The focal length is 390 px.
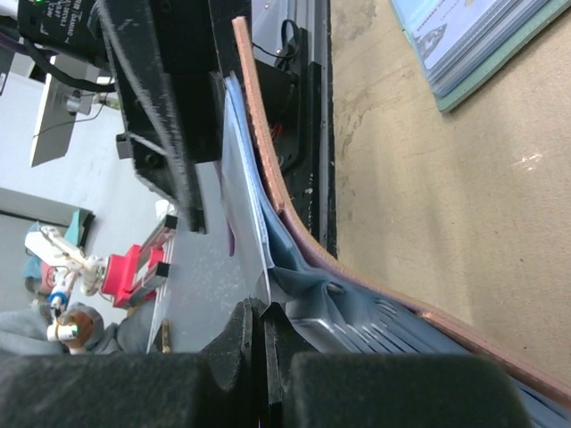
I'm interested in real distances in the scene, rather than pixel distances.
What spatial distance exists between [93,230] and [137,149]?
2.635 m

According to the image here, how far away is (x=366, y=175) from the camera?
0.311m

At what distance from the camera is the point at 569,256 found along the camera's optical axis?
0.171 m

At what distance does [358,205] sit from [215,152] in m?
0.134

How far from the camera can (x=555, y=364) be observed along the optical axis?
0.540 feet

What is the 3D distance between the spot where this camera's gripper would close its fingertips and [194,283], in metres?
0.493

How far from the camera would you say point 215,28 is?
0.582 feet

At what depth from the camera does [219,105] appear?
0.208m

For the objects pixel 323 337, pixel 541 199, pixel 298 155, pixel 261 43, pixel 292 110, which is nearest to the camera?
pixel 323 337

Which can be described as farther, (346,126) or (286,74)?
(286,74)

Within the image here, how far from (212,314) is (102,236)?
232.9 cm

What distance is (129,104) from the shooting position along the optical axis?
19.3 cm

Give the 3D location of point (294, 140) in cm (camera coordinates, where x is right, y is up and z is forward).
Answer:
(0.9, 7.8, 41.5)

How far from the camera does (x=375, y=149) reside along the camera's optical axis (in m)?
0.310

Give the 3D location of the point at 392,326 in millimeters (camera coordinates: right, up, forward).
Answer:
(34, -36, 124)

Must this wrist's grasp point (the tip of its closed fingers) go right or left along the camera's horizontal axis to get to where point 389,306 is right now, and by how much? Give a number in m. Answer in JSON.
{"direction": "right", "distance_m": 0.043}

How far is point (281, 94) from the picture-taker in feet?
1.428

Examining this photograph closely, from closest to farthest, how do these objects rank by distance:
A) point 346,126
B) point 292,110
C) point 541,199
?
point 541,199
point 346,126
point 292,110

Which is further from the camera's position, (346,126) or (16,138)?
(16,138)

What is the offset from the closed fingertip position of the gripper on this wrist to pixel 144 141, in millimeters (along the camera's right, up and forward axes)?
(-60, 64, 40)

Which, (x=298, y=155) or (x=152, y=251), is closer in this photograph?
(x=298, y=155)

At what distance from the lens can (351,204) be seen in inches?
12.55

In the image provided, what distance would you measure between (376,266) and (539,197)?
4.41 inches

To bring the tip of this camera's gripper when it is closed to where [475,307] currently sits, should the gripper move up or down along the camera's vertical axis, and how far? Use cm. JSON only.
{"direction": "down", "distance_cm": 2.0}

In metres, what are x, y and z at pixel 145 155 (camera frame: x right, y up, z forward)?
(-0.074, 0.031, 0.202)

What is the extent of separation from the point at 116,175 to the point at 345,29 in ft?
8.667

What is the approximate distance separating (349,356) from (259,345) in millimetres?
63
